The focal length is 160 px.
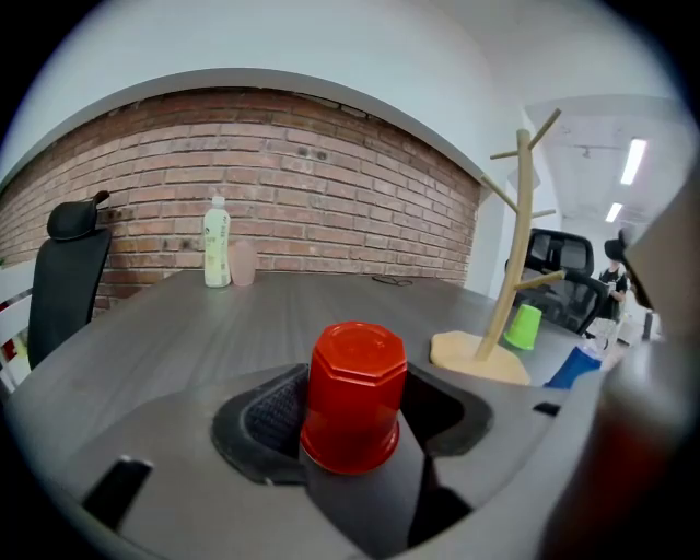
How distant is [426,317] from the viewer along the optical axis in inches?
13.88

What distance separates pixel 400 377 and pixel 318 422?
5.8cm

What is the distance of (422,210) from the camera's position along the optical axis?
0.757 metres

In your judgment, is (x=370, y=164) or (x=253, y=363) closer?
(x=253, y=363)

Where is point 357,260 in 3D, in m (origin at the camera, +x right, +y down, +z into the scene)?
(0.025, -0.079, 0.693)

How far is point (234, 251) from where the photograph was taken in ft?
1.229

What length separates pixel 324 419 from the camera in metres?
0.080

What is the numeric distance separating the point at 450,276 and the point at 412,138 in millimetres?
817

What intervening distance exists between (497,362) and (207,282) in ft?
1.996

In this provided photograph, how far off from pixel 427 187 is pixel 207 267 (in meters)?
0.948

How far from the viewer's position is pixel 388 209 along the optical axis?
0.685m

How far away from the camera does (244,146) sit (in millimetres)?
417

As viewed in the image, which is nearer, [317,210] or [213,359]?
[213,359]

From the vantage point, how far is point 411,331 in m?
0.285

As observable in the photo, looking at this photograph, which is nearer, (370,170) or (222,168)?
(222,168)

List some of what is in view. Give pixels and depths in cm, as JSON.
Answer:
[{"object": "upturned red plastic cup", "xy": [352, 395], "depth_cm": 7.4}]

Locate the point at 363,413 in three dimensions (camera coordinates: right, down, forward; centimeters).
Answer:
(0.7, 7.3, 7.5)

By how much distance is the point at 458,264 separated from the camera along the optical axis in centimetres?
97.4
